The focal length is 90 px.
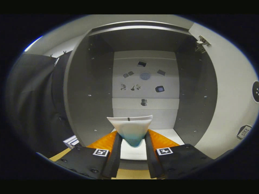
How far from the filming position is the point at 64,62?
2.599 ft

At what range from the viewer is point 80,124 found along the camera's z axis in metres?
0.222

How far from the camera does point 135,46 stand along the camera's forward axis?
39.1cm

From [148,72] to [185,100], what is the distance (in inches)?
9.88

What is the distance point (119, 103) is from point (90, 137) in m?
0.267

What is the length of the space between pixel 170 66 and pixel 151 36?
21.8 cm

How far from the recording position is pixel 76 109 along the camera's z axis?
212 mm

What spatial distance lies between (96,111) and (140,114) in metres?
0.244

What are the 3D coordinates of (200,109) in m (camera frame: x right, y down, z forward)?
(0.244, 0.046, 0.228)

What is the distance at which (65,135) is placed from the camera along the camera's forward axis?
28.82 inches

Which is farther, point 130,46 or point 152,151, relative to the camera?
point 130,46

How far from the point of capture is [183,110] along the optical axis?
35.7 centimetres

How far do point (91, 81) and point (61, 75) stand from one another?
2.744 ft

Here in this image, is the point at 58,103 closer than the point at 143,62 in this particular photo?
No

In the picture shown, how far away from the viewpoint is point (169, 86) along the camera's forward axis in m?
0.429

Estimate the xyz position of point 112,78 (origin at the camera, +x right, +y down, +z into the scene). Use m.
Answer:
(-0.096, -0.121, 0.478)

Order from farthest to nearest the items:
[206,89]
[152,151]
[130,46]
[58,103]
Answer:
[58,103], [130,46], [206,89], [152,151]

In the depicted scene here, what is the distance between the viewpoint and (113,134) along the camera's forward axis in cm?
11.8

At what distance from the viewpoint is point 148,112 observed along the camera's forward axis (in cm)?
46.2

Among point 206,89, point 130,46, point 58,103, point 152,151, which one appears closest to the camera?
point 152,151

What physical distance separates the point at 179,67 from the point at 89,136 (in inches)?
21.39

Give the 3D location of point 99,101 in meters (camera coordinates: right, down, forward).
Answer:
(-0.122, 0.018, 0.341)
